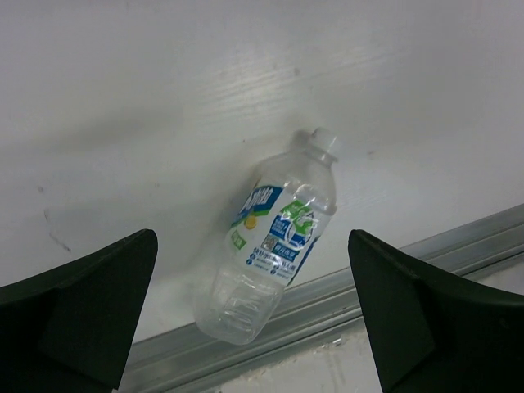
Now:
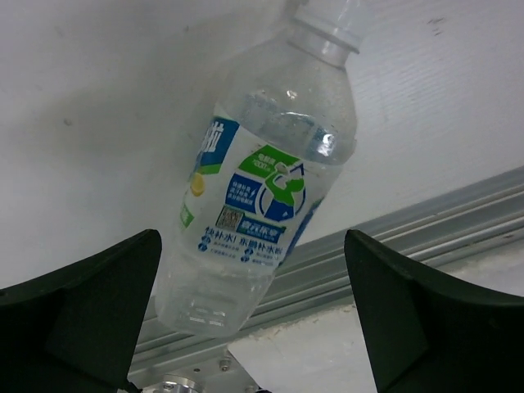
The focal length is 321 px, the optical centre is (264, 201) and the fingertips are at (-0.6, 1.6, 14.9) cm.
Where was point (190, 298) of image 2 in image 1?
[229, 304]
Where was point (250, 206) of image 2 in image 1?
[282, 235]
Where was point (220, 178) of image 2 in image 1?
[268, 217]
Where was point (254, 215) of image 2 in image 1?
[283, 241]
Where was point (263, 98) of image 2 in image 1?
[293, 177]
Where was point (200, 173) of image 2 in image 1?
[253, 216]
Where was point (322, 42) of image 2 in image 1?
[321, 155]
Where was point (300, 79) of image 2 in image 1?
[311, 171]
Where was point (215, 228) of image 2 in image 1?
[260, 249]
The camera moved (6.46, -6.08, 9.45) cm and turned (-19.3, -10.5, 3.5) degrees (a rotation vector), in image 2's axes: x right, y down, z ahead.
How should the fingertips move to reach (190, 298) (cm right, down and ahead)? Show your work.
Match in image 1: (229, 304)
Lens distortion: small
Corrected for the turn = (229, 304) rotated by (19.3, 10.5, -3.5) degrees = (292, 192)
Shift in y = 192 - 298 = -106 px
Pixels from centre = 192 - 201 = -9 px
Depth = (focal length × move down - pixels from centre × move ahead) / shift = (321 × (-6.08) - (-9) × 9.45) / (-106) = (-1951.68 - (-85.05)) / (-106) = -1866.63 / (-106) = 17.6 cm
Right of the camera = (x - centre x) × depth / focal length = (190 - 264) × 17.6 / 321 = -4.1 cm
Down from the camera = (y - centre y) × depth / focal length = (298 - 201) × 17.6 / 321 = 5.3 cm
From the fingertips = (right, down, depth) - fingertips = (-4.1, 5.3, 17.6) - (-0.6, 1.6, 14.9) = (-3.5, 3.7, 2.7) cm
If I closed now, would that point be between the fingertips? no
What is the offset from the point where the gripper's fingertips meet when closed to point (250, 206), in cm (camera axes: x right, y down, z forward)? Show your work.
Match in image 1: (282, 235)
Lens distortion: small
Corrected for the turn = (282, 235) rotated by (19.3, 10.5, -3.5) degrees = (343, 121)
Shift in x = 343 - 250 = 93 px
Pixels from centre = 343 - 264 = 79 px
Depth = (focal length × move right - pixels from centre × move ahead) / shift = (321 × 6.46 - 79 × 9.45) / 93 = (2073.66 - 746.55) / 93 = 1327.11 / 93 = 14.3 cm
Right of the camera = (x - centre x) × depth / focal length = (250 - 264) × 14.3 / 321 = -0.6 cm
Down from the camera = (y - centre y) × depth / focal length = (206 - 201) × 14.3 / 321 = 0.2 cm
From the fingertips = (right, down, depth) - fingertips = (-0.6, 0.2, 14.3) - (-0.6, 1.6, 14.9) = (0.0, -1.4, -0.6) cm
If I closed now, would that point be between the fingertips? maybe
